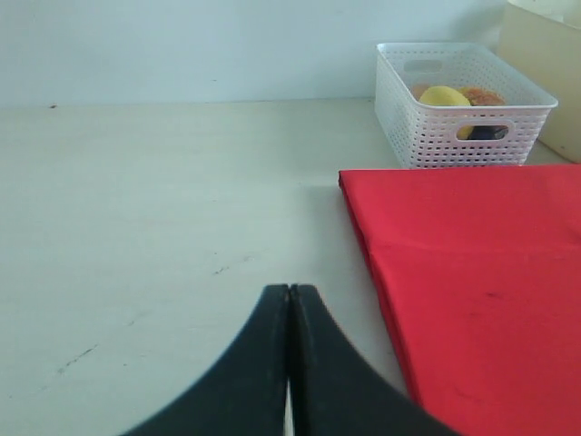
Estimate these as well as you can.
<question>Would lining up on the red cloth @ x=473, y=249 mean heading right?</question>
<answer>Yes.</answer>
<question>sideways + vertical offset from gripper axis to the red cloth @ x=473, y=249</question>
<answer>Right 6.0 in and down 4.0 in.</answer>
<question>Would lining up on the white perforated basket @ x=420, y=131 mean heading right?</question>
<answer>Yes.</answer>
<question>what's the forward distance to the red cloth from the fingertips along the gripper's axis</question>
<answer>~9.4 in.</answer>
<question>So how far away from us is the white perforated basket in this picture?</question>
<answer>~18.2 in.</answer>
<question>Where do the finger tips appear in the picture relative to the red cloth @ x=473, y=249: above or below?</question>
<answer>Below.</answer>
